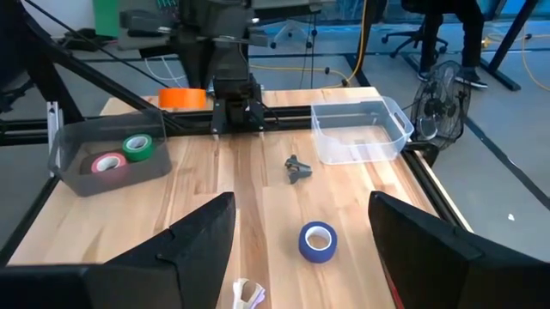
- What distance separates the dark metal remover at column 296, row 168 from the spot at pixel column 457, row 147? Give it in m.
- ~1.94 metres
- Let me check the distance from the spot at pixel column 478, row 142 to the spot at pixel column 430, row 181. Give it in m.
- ~1.95 metres
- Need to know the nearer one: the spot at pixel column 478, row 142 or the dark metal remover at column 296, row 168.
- the dark metal remover at column 296, row 168
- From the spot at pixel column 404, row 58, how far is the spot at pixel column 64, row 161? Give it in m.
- ~3.29 metres
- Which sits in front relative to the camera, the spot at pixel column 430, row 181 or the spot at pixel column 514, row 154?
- the spot at pixel column 430, row 181
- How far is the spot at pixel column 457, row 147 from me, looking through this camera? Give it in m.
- ~2.03 metres
